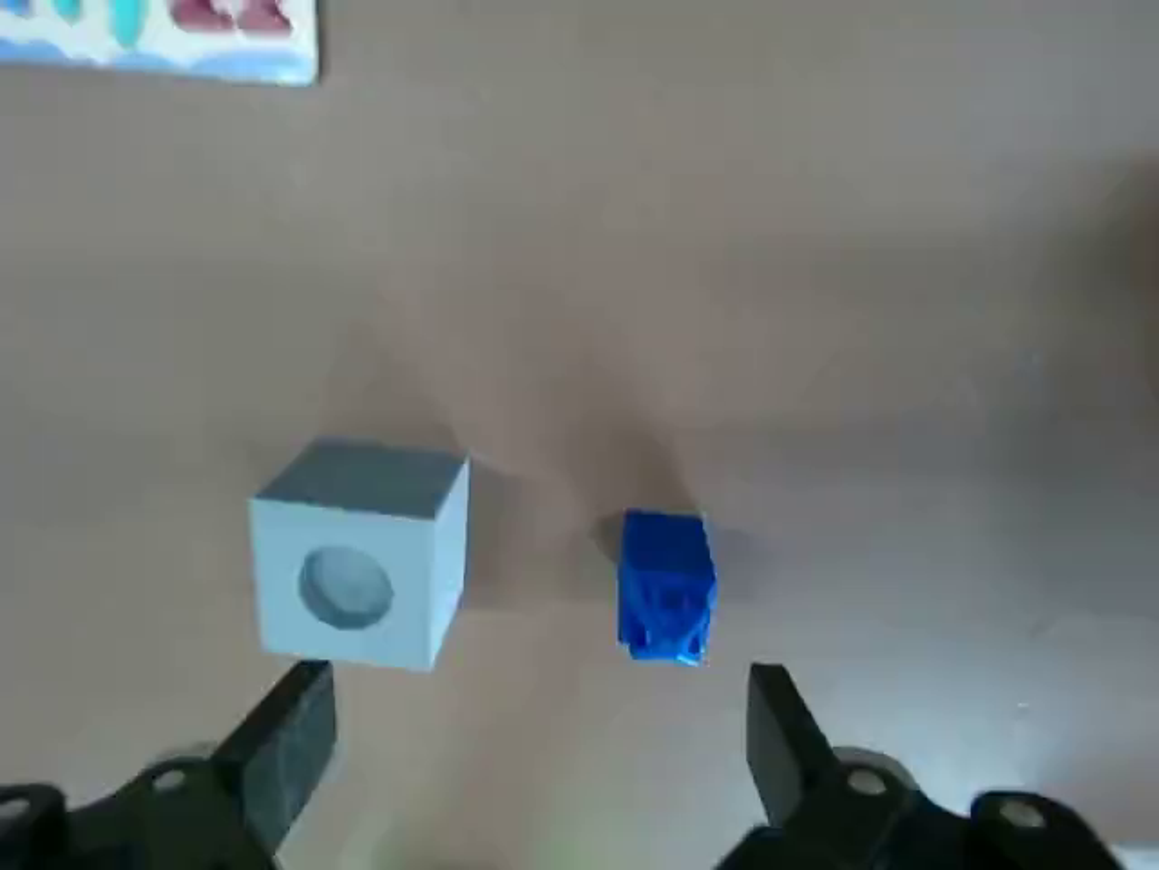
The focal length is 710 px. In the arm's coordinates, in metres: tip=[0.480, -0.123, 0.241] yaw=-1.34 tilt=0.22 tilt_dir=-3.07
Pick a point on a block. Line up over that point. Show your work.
Block: at (359, 526)
Spot straight below the gripper: (591, 387)
Gap right in the picture: about -0.109 m
Gap up in the picture: about -0.050 m
Picture right, in the arm's axes = (cos(yaw), sin(yaw)) = (cos(-1.34), sin(-1.34)) = (0.229, -0.973)
Picture up, in the arm's axes = (-sin(yaw), cos(yaw)) = (0.973, 0.229)
Move = gap right * picture right + gap up * picture up = -0.109 * (0.229, -0.973) + (-0.050) * (0.973, 0.229) = (-0.074, 0.095) m
Target = tip + move = (0.480, -0.123) + (-0.074, 0.095) = (0.406, -0.028) m
Distance to move = sqrt((-0.074)^2 + 0.095^2) = 0.120 m
Lined up before the move (within 0.02 m)? 0.120 >= 0.02, so no
